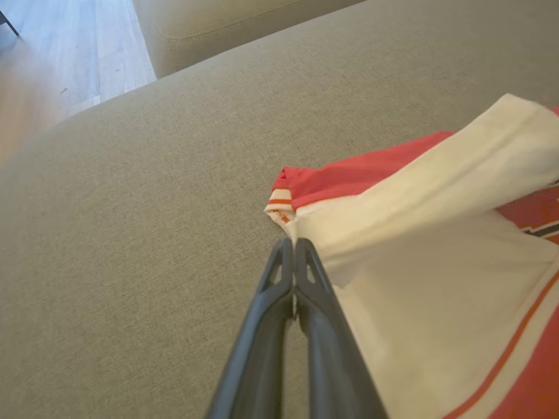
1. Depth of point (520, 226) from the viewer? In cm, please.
Roughly 17.0cm from the viewpoint.
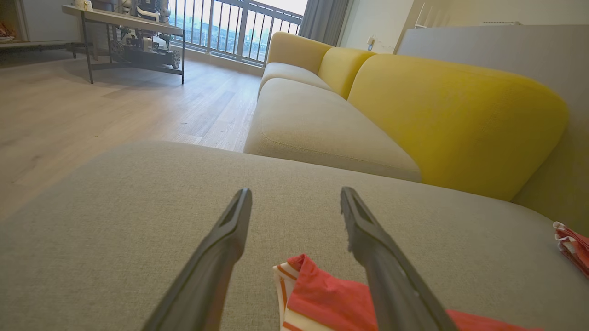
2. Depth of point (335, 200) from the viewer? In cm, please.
Roughly 34.8cm from the viewpoint.
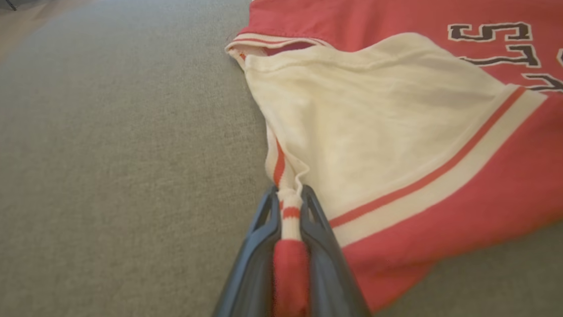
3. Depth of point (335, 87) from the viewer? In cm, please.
Roughly 14.4cm from the viewpoint.
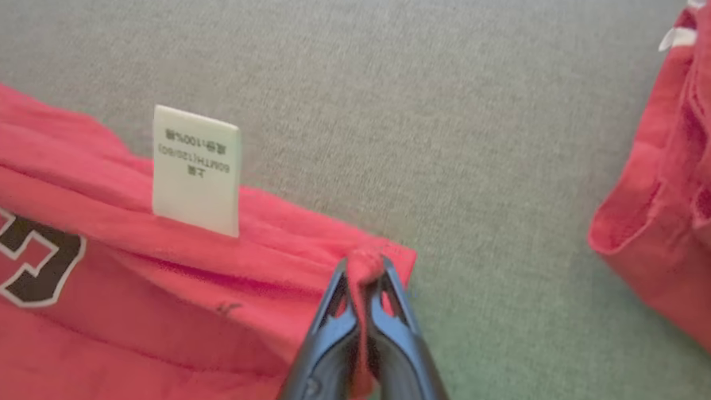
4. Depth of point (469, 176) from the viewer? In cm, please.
Roughly 21.0cm from the viewpoint.
